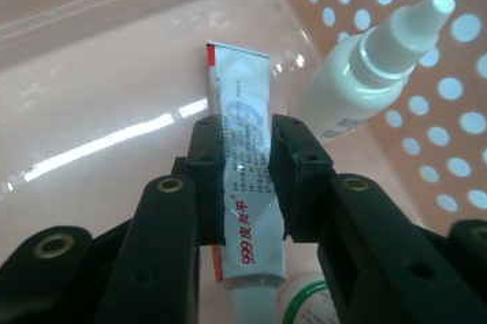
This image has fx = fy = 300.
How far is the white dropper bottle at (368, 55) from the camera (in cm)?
10.8
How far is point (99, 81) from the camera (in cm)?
15.0
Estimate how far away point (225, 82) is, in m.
0.12
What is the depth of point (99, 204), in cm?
13.8
